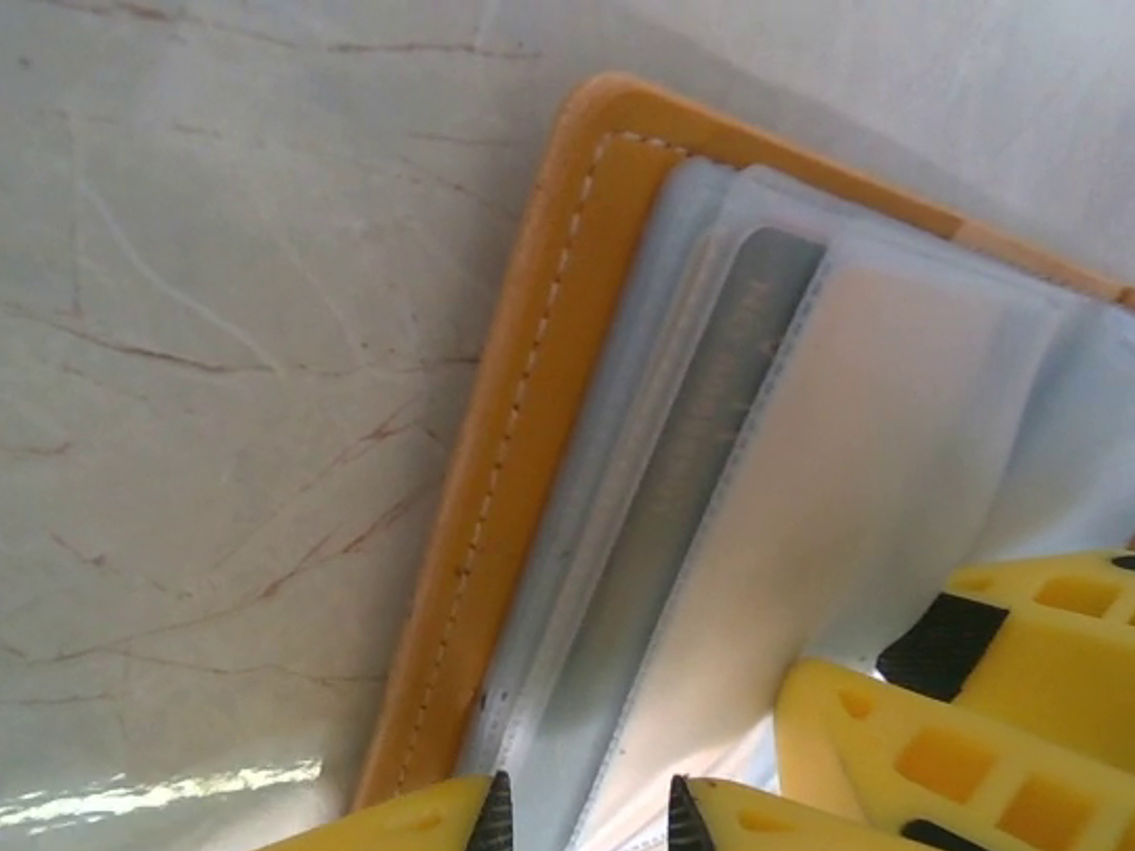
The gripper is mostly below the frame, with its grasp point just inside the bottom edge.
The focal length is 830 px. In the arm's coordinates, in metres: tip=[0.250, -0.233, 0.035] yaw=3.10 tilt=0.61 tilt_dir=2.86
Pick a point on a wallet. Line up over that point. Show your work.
Wallet: at (627, 135)
Going straight down, the gripper lands at: (549, 766)
Gap right in the picture: about 0.011 m
Gap up in the picture: about 0.069 m
Picture right, in the arm's axes = (cos(yaw), sin(yaw)) = (cos(3.10), sin(3.10)) = (-0.999, 0.042)
Picture up, in the arm's axes = (-sin(yaw), cos(yaw)) = (-0.042, -0.999)
Move = gap right * picture right + gap up * picture up = 0.011 * (-0.999, 0.042) + 0.069 * (-0.042, -0.999) = (-0.014, -0.068) m
New position = tip + move = (0.250, -0.233) + (-0.014, -0.068) = (0.236, -0.301) m
Distance to move = sqrt((-0.014)^2 + (-0.068)^2) = 0.069 m
Lined up already (within 0.02 m)? 0.069 >= 0.02, so no
